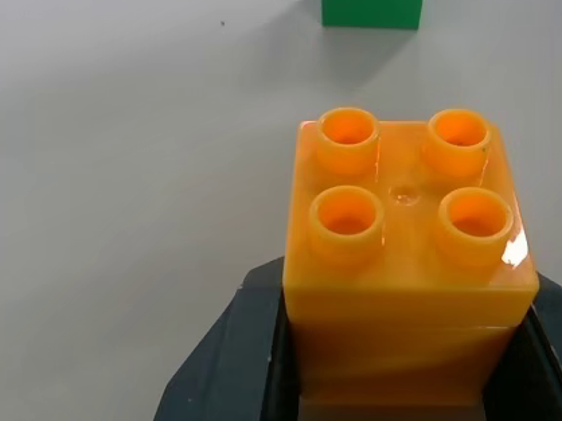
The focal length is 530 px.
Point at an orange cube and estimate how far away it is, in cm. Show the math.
Location: (410, 277)
Endpoints: (285, 256), (531, 259)
Span in the image = √((531 − 285)² + (259 − 256)²) = 246 px
True span ≈ 3.3 cm
Distance = focal length × true span / span in the image = 530 × 3.3 / 246 = 7.1 cm
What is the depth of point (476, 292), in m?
0.067
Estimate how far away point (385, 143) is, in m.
0.086
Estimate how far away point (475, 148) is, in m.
0.077
